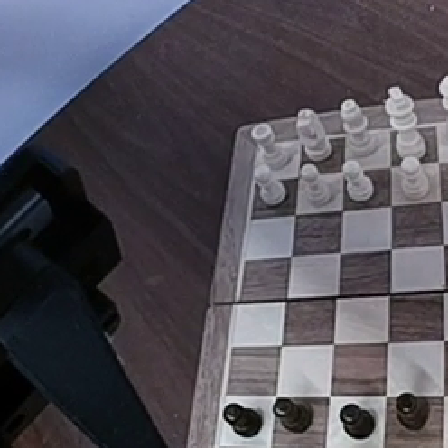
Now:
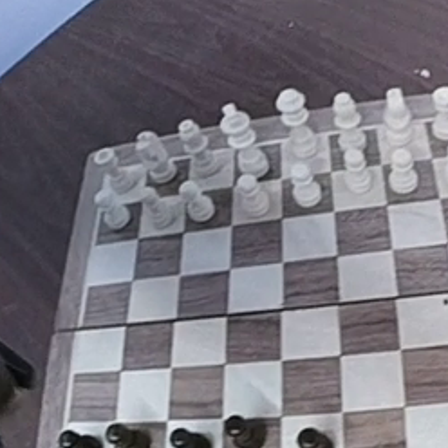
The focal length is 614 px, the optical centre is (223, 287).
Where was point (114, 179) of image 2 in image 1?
[269, 155]
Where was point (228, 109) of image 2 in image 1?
[394, 91]
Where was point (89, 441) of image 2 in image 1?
[250, 415]
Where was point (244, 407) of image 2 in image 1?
[408, 385]
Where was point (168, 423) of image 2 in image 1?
[331, 399]
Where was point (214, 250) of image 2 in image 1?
[374, 229]
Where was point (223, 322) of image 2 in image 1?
[386, 301]
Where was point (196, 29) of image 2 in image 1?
[335, 8]
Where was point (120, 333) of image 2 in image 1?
[280, 308]
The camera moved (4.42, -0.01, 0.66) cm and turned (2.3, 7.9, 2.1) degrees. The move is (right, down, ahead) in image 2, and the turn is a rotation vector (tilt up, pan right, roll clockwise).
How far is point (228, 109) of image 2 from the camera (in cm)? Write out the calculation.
Match in image 1: (394, 91)
Lens distortion: too large to triangulate
Estimated depth ≈ 33.5 cm
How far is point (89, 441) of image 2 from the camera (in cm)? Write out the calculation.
Match in image 1: (250, 415)
Lens distortion: too large to triangulate
Estimated depth ≈ 31.6 cm
